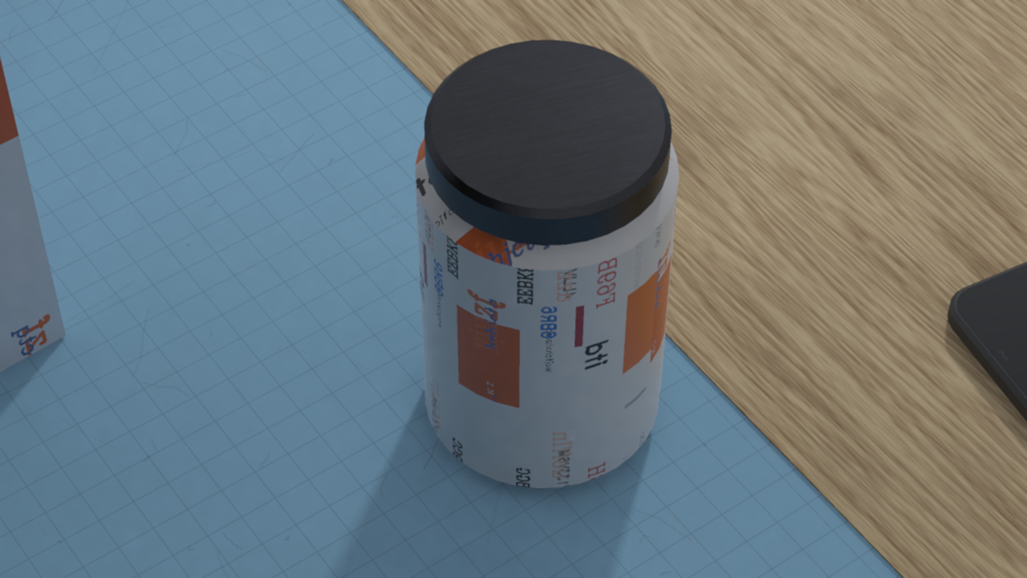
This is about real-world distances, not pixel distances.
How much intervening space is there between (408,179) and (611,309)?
0.171m

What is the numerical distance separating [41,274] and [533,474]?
6.75 inches

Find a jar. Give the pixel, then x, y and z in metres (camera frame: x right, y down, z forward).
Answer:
[545, 260], at (0.009, -0.008, 0.635)

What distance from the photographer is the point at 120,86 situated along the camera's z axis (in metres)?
0.837

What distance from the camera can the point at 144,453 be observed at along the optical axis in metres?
0.732

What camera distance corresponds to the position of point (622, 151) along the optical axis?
0.637 metres

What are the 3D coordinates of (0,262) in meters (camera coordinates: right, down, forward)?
(-0.161, -0.008, 0.718)

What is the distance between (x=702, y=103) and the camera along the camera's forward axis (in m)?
0.831

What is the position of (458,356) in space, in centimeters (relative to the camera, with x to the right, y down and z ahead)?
(-1.6, 2.0, 68.1)

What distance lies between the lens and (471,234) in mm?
640

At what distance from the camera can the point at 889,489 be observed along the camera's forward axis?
2.370 feet

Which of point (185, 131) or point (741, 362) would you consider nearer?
point (741, 362)

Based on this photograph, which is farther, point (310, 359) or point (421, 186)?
point (310, 359)

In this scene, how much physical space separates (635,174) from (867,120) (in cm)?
21.8

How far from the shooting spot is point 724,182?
806mm

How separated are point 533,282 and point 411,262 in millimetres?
149

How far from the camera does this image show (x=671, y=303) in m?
0.771

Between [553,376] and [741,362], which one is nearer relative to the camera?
[553,376]
